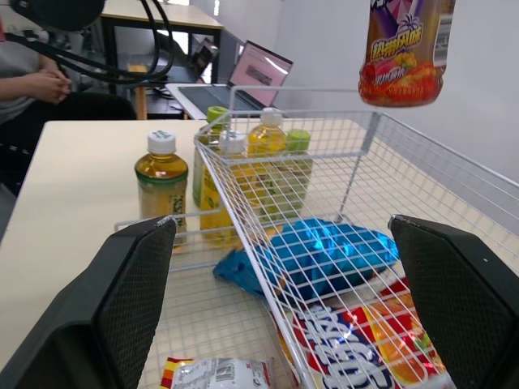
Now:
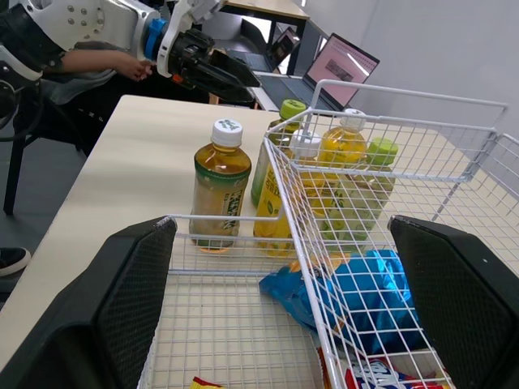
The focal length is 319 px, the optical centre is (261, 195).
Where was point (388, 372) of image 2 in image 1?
[323, 309]
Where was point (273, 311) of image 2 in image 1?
[229, 292]
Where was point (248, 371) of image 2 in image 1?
[215, 344]
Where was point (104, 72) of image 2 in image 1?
[18, 100]
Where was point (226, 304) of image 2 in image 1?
[186, 294]
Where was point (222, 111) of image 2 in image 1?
[152, 124]
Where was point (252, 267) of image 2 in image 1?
[204, 259]
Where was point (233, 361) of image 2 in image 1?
[200, 339]
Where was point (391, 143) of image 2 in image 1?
[300, 131]
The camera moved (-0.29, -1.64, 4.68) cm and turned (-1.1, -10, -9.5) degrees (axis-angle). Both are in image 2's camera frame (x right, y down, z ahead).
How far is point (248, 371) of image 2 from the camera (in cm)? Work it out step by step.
Same point in image 1: (215, 344)
Lens distortion: small
Without the rotation = (215, 344) rotated by (1.1, 10, 9.5) degrees = (248, 329)
Disparity in y = 329 - 371 = -42 px
Pixels from centre = 329 - 195 = 134 px
Depth = (focal length · move down - pixels from centre · move ahead) / disparity = (319 · (-1.64) - 134 · 4.68) / (-42) = (-523.16 - 627.12) / (-42) = -1150.28 / (-42) = 27.4 cm
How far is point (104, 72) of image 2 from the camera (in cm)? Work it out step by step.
Same point in image 1: (18, 100)
Lens distortion: small
Without the rotation = (18, 100) rotated by (1.1, 10, 9.5) degrees = (112, 72)
Disparity in x = 112 - 104 = 8 px, too small to triangulate
Depth ≈ 106.8 cm
